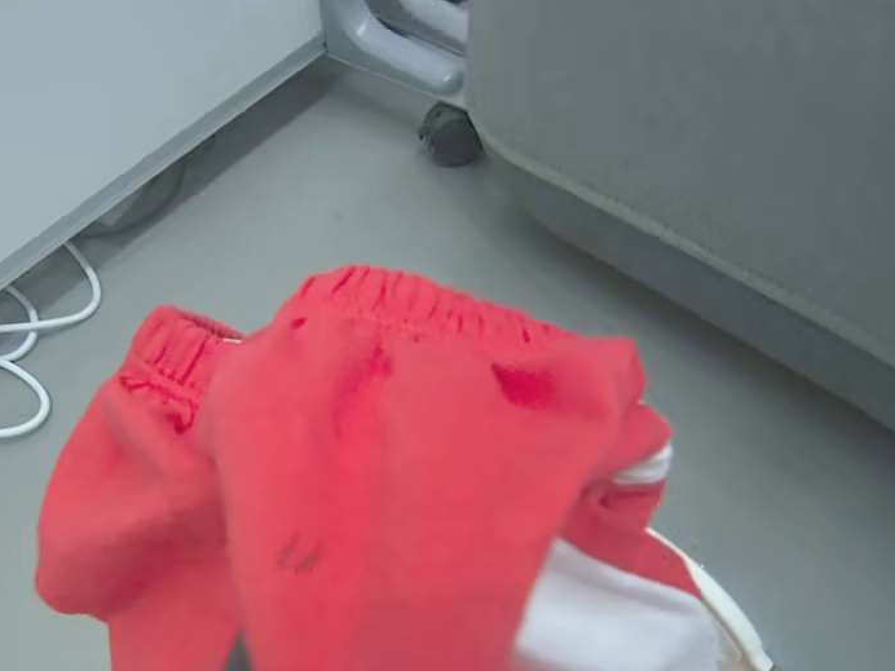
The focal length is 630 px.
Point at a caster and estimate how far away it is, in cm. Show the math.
Position in the image: (449, 135)
Edge pixels: (434, 105), (461, 165)
Apparent size = sqrt((461 - 434)^2 + (165 - 105)^2) = 66 px
Physical size ≈ 6.0 cm
Distance = focal length * physical size / apparent size = 630 * 6.0 / 66 = 57.3 cm
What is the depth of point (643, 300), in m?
0.52
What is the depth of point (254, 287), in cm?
57.0
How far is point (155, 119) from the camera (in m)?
0.54
